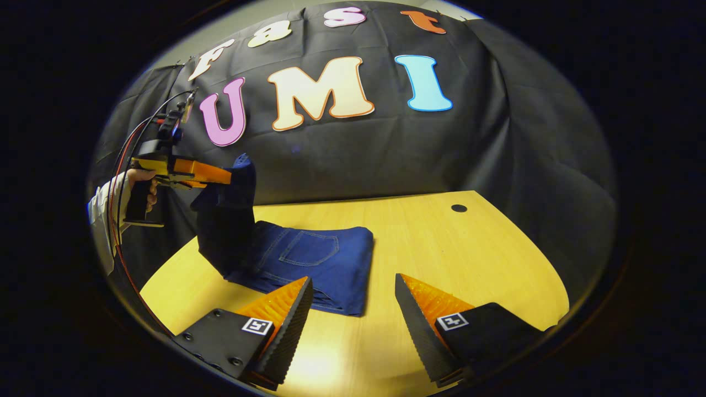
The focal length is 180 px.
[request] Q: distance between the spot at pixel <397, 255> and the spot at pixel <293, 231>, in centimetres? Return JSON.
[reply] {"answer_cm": 26.5}
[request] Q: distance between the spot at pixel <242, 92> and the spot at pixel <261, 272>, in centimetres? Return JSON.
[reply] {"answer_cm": 75.4}
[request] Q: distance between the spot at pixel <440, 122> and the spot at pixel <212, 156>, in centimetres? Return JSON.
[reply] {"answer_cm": 97.9}
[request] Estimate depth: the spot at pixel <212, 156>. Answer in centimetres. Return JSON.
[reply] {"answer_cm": 60.3}
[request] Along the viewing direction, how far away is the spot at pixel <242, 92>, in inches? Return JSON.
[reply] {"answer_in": 18.7}
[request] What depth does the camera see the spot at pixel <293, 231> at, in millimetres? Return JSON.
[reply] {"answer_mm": 434}
